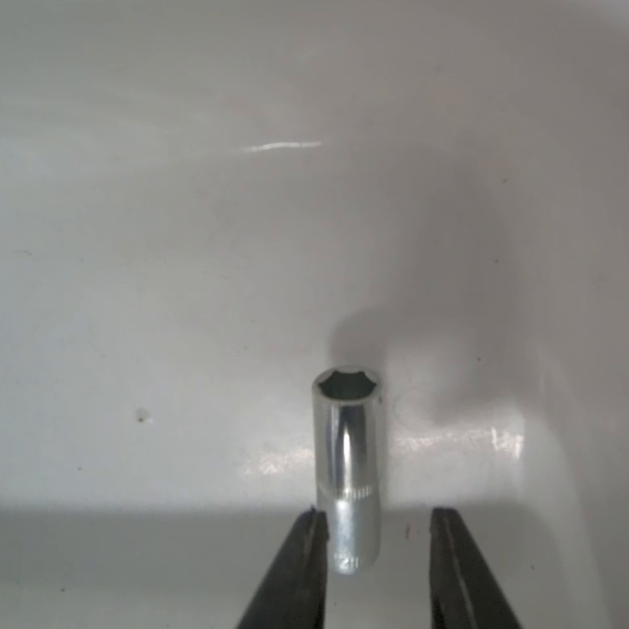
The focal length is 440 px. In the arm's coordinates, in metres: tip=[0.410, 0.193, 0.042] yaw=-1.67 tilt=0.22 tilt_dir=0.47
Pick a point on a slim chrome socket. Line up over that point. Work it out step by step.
Slim chrome socket: pixel (348, 456)
Where the gripper would land: (393, 462)
Offset right in the picture ≈ -0.011 m
Offset up in the picture ≈ 0.007 m
Picture right, in the arm's axes = (cos(yaw), sin(yaw)) = (cos(-1.67), sin(-1.67)) = (-0.099, -0.995)
Picture up, in the arm's axes = (-sin(yaw), cos(yaw)) = (0.995, -0.099)
Move = offset right × picture right + offset up × picture up = -0.011 × (-0.099, -0.995) + 0.007 × (0.995, -0.099) = (0.008, 0.010) m
Goal = tip + move = (0.410, 0.193) + (0.008, 0.010) = (0.418, 0.203) m
Length of the move = √(0.008² + 0.010²) = 0.013 m
Lined up to begin with (within 0.02 m)? 0.013 < 0.02, so yes
